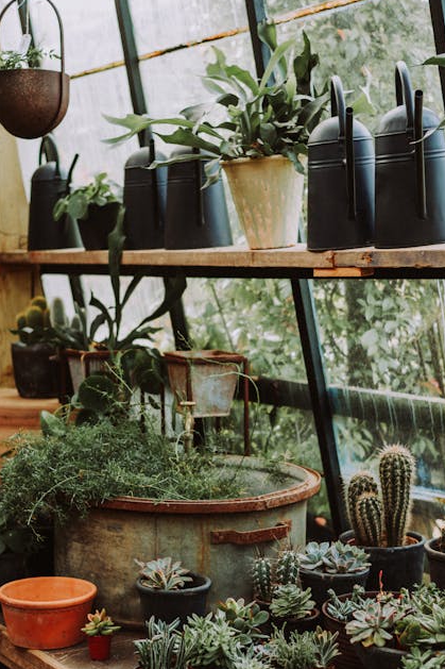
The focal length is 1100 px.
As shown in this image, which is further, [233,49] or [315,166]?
[233,49]

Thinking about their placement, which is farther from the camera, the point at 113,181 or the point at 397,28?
the point at 113,181

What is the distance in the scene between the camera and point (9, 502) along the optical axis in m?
3.25

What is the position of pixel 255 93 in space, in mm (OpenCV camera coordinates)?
(90, -661, 3027)

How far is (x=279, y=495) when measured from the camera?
3000 millimetres

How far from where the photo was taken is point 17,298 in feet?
16.2

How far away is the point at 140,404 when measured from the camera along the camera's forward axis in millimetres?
3556

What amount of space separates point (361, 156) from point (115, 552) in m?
1.27

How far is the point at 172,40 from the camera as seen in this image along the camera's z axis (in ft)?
13.1

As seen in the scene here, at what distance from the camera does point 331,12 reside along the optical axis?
10.8ft

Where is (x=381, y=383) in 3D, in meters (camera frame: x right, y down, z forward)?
(0.49, 0.15, 3.40)

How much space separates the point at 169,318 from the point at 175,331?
0.08m

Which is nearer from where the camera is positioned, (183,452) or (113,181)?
(183,452)

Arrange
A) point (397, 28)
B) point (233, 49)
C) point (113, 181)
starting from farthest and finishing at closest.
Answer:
point (113, 181)
point (233, 49)
point (397, 28)

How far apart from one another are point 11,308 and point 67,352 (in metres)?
0.92

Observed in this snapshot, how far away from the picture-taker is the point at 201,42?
3.87 metres

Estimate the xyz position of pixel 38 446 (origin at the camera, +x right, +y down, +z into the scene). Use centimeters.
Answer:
(-55, 34, 332)

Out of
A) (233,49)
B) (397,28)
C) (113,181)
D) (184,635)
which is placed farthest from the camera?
(113,181)

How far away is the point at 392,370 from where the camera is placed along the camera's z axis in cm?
335

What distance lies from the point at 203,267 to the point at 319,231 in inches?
43.4

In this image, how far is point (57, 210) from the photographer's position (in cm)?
418

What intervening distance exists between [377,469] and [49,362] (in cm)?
164

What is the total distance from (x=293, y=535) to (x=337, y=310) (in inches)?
31.1
